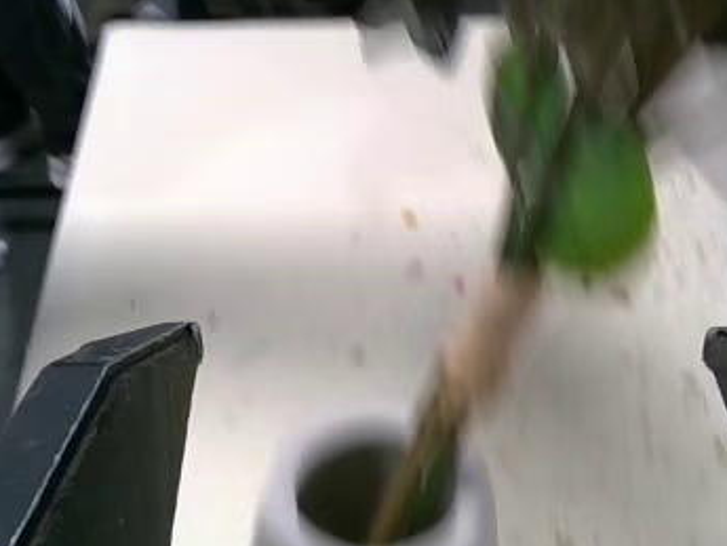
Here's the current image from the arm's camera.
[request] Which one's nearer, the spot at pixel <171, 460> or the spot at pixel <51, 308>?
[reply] the spot at pixel <171, 460>
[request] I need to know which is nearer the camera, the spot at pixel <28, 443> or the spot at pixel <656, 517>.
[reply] the spot at pixel <28, 443>
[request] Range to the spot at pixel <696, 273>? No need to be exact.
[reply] 44 cm
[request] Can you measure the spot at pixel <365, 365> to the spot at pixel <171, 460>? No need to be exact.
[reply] 28 cm
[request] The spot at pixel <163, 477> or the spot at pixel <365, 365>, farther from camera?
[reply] the spot at pixel <365, 365>
